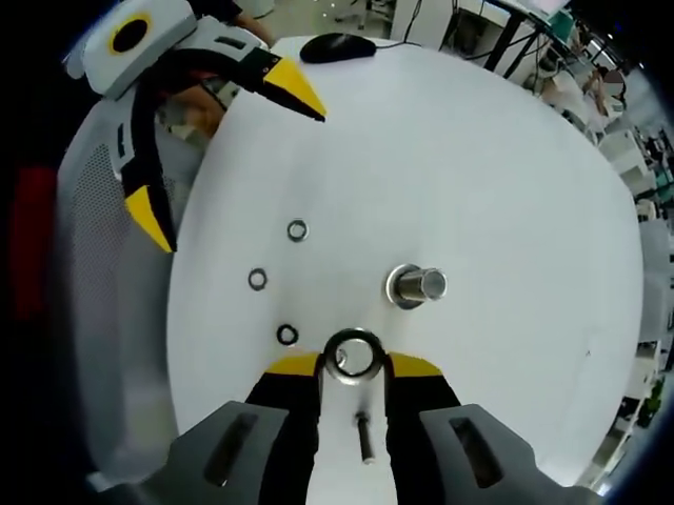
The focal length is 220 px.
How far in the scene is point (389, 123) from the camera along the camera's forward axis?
0.682 feet

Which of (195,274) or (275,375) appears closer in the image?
(275,375)

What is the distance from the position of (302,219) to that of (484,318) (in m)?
0.20

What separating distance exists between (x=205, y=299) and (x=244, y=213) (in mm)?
92

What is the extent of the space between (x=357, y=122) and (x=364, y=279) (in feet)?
0.54

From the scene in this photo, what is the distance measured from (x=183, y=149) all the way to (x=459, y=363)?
0.36m

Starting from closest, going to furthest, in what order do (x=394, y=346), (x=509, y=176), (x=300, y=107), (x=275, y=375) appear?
(x=275, y=375)
(x=300, y=107)
(x=394, y=346)
(x=509, y=176)

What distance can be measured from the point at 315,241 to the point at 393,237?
67mm

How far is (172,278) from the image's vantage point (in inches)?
7.30

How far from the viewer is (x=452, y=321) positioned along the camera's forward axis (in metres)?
0.18

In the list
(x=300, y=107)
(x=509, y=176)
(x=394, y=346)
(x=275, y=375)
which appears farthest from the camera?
(x=509, y=176)

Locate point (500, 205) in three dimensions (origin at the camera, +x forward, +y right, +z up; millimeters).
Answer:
(195, 170, 57)

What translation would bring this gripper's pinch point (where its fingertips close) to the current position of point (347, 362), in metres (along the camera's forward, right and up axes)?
(0.049, -0.002, -0.027)

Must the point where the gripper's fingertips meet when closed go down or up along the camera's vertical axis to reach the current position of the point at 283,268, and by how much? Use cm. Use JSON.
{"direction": "up", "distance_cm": 5.2}

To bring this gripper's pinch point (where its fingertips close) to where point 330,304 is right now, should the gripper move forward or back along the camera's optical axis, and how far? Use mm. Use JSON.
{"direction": "forward", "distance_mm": 56}

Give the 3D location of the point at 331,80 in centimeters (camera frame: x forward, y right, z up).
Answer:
(22.0, -1.7, 22.7)

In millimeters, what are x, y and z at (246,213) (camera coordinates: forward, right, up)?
(194, -92, 42)

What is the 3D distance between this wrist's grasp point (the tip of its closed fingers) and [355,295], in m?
0.07

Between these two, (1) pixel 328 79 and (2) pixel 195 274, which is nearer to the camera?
(2) pixel 195 274

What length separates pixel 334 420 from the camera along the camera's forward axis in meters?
0.17

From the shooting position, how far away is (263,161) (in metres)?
0.20

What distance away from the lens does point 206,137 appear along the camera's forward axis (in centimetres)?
21.2

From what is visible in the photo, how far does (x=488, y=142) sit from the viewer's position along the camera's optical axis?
207 mm

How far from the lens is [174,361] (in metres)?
0.17

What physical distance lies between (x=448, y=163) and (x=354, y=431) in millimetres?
284

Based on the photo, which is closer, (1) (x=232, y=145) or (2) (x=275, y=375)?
(2) (x=275, y=375)

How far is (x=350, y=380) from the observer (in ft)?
0.41
